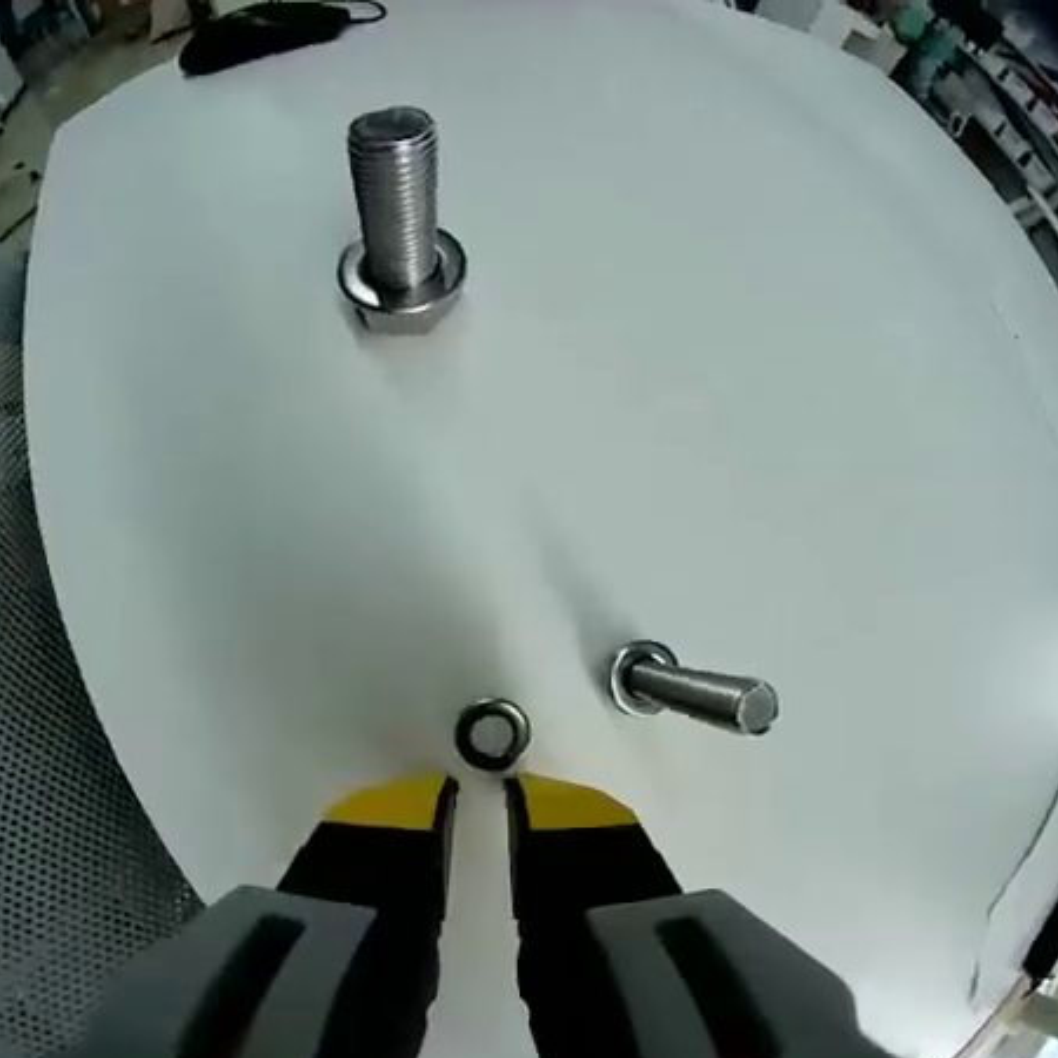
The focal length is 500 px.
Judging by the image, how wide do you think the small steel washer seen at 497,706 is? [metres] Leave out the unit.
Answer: 0.020
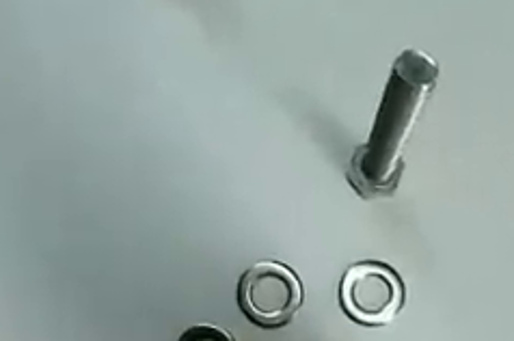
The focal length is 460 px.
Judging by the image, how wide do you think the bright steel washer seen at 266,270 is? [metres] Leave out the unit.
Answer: 0.019
